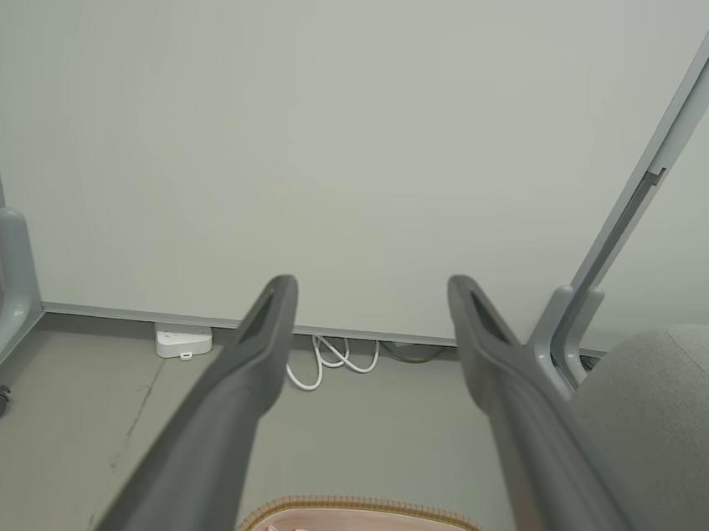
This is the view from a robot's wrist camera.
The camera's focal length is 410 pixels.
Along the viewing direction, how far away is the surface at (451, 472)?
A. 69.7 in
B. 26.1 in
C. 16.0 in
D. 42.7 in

B

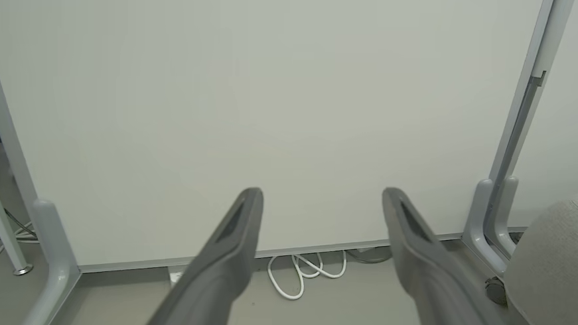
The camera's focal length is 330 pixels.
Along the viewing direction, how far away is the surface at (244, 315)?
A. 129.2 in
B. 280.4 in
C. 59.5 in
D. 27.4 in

D

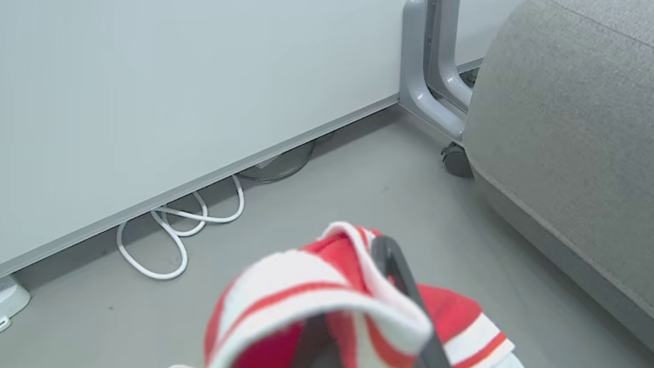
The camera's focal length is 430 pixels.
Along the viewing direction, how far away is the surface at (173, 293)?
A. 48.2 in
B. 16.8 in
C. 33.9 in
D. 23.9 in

D

